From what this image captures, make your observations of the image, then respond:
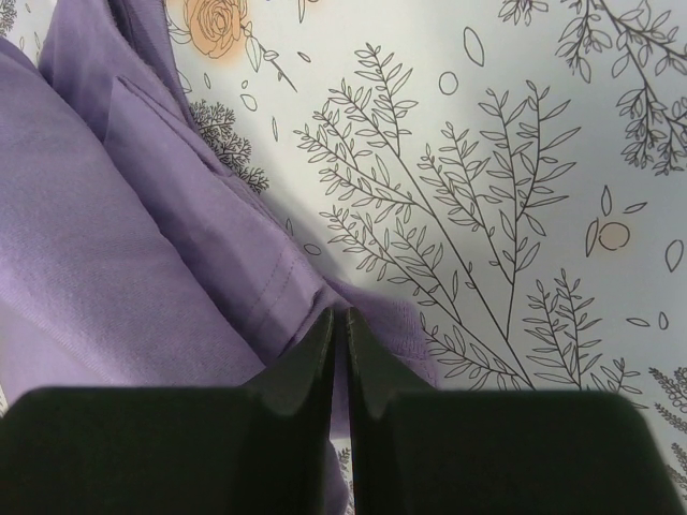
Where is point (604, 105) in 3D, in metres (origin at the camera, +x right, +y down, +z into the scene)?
(0.066, -0.040, 0.106)

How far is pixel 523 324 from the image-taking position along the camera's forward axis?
0.128 meters

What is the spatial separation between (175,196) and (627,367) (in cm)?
16.0

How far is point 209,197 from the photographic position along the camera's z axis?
15.4 cm

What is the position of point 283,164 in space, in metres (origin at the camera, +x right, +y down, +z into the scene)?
(-0.022, -0.036, 0.155)

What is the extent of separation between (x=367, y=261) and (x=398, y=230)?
1.6 cm

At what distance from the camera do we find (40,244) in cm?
12.3

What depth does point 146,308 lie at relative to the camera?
0.425 ft

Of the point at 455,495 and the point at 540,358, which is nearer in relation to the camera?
the point at 455,495

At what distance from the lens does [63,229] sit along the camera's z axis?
12.8 centimetres

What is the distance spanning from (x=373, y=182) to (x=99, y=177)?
0.313 ft

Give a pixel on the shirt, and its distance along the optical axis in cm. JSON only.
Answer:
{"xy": [97, 258], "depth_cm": 13.0}

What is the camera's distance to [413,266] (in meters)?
0.140

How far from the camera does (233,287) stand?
0.156 meters

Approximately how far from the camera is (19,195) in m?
0.126

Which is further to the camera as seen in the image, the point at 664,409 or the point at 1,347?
the point at 1,347

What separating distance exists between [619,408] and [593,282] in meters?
0.096

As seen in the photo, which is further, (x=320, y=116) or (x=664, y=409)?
(x=320, y=116)
